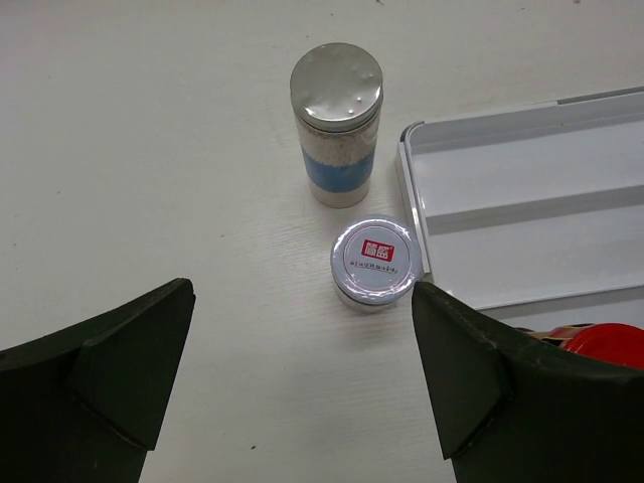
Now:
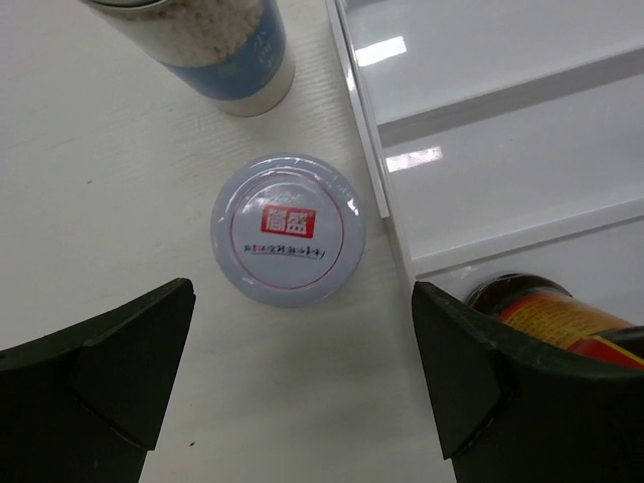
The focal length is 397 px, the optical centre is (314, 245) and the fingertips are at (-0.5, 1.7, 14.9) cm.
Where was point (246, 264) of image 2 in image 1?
[349, 271]
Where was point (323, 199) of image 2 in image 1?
[399, 241]
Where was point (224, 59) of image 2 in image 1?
[344, 166]
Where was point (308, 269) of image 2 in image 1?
[386, 280]
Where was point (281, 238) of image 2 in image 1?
[372, 260]
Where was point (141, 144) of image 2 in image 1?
[263, 216]
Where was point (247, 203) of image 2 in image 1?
[354, 238]
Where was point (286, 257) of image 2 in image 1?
[374, 270]
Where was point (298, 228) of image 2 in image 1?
[383, 255]
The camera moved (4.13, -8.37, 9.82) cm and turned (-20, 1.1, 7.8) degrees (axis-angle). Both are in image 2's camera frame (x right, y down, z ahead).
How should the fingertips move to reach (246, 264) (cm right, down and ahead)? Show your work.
Match in image 1: (349, 271)
Lens distortion: small
Corrected for the turn = (349, 271) rotated by (20, -1.1, -7.8) degrees = (336, 125)
Shift in y = 125 − 264 = -139 px
Pixels from centre = 125 − 245 = -120 px
Depth = (focal length × move down − pixels from centre × move ahead) / shift = (397 × (-8.37) − (-120) × 9.82) / (-139) = (-3322.89 − (-1178.4)) / (-139) = -2144.49 / (-139) = 15.4 cm
Right of the camera = (x − centre x) × depth / focal length = (246 − 314) × 15.4 / 397 = -2.6 cm
Down from the camera = (y − centre y) × depth / focal length = (264 − 245) × 15.4 / 397 = 0.7 cm
From the fingertips = (right, down, depth) − fingertips = (-2.6, 0.7, 15.4) − (-0.5, 1.7, 14.9) = (-2.1, -1.0, 0.5) cm
If I closed now, would that point be between the fingertips? maybe
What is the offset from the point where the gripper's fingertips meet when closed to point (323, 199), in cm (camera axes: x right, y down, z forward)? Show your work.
Match in image 1: (399, 241)
Lens distortion: small
Corrected for the turn = (399, 241) rotated by (20, -1.1, -7.8) degrees = (386, 84)
Shift in y = 84 − 199 = -115 px
Pixels from centre = 84 − 245 = -161 px
Depth = (focal length × move down − pixels from centre × move ahead) / shift = (397 × (-8.37) − (-161) × 9.82) / (-115) = (-3322.89 − (-1581.02)) / (-115) = -1741.87 / (-115) = 15.1 cm
Right of the camera = (x − centre x) × depth / focal length = (323 − 314) × 15.1 / 397 = 0.3 cm
Down from the camera = (y − centre y) × depth / focal length = (199 − 245) × 15.1 / 397 = -1.7 cm
From the fingertips = (right, down, depth) − fingertips = (0.3, -1.7, 15.1) − (-0.5, 1.7, 14.9) = (0.8, -3.4, 0.2) cm
If I closed now, would that point be between the fingertips? no
